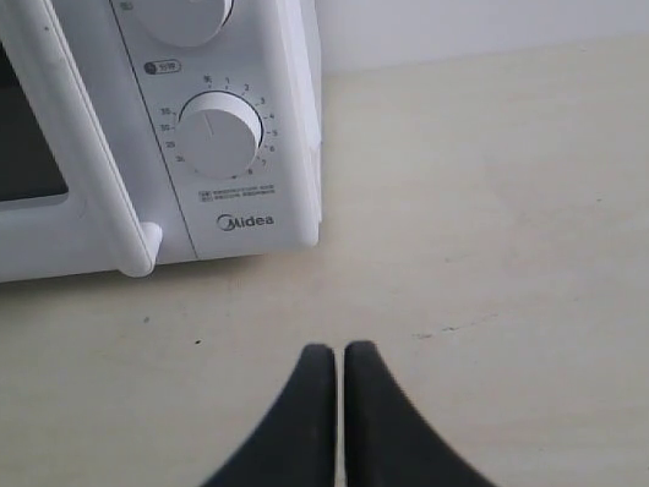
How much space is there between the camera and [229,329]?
1.233 feet

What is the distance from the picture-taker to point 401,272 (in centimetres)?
39.5

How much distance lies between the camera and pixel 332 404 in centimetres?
9.4

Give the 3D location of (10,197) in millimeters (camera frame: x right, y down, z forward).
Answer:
(-196, -29, 384)

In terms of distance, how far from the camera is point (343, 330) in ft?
1.185

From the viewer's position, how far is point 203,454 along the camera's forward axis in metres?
0.309

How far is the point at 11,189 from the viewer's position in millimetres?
379

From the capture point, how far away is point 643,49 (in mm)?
615

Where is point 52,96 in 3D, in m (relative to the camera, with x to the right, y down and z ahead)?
(-0.131, -0.071, 0.294)

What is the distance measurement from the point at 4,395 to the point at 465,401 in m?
0.261

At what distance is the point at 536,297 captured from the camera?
36.1 centimetres

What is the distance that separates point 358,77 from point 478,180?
243 mm

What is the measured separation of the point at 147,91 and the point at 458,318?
0.217 m

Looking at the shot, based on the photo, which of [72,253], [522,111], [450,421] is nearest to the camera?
[450,421]

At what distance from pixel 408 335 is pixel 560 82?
361 millimetres

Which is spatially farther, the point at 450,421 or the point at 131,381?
the point at 131,381

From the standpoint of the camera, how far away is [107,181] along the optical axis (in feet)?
1.077

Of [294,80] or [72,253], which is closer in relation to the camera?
[294,80]

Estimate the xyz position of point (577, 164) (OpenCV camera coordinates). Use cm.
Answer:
(19.7, -6.2, 46.6)

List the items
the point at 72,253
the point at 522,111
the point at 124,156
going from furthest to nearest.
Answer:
the point at 522,111
the point at 72,253
the point at 124,156

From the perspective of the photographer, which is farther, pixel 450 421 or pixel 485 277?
pixel 485 277

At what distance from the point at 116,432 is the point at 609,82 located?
0.517 metres

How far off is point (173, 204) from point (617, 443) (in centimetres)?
27.1
